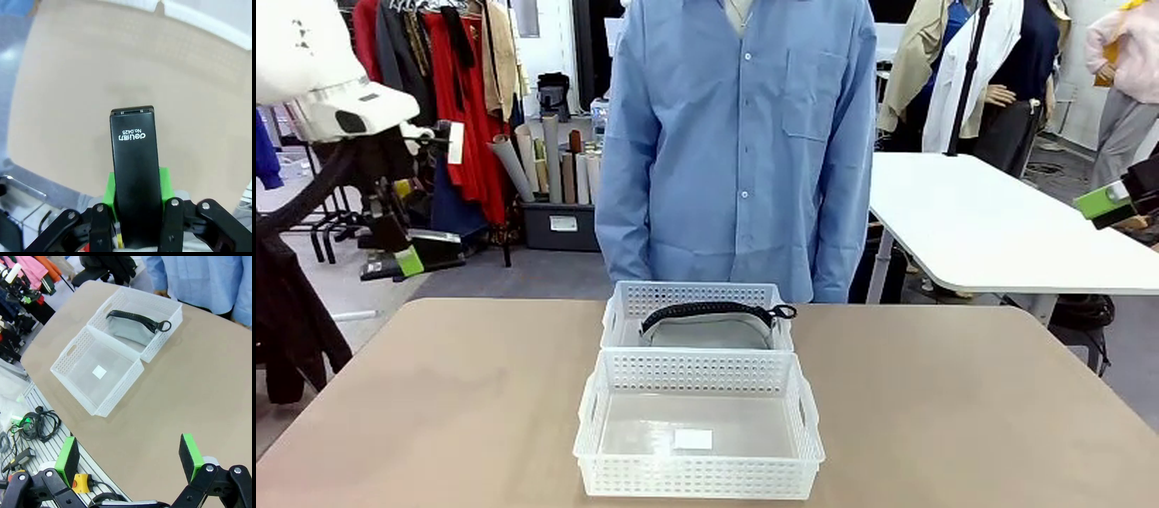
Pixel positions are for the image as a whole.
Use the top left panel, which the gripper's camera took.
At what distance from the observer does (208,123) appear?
364mm

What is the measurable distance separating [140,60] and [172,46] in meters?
0.070

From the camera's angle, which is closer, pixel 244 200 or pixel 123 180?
pixel 123 180

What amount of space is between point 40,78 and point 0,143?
4.785ft

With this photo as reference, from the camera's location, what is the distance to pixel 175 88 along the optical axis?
0.359 meters

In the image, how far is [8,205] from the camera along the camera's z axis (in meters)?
1.552

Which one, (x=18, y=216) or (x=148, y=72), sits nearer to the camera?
(x=148, y=72)

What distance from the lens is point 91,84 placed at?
375 millimetres

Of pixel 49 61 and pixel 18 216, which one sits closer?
pixel 49 61

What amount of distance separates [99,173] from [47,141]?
5.47 inches

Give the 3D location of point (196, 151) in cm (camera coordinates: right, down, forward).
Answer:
(14.8, 5.3, 37.7)

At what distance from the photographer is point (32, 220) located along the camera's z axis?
154.4cm

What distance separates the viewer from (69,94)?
0.383 metres

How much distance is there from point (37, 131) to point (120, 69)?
234mm

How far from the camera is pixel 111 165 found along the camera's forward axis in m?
0.403

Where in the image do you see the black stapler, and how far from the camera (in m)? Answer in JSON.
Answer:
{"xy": [135, 179], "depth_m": 0.113}

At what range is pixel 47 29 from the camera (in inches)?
14.15

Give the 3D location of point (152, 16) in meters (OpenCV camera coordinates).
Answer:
(0.054, -0.219, 0.336)
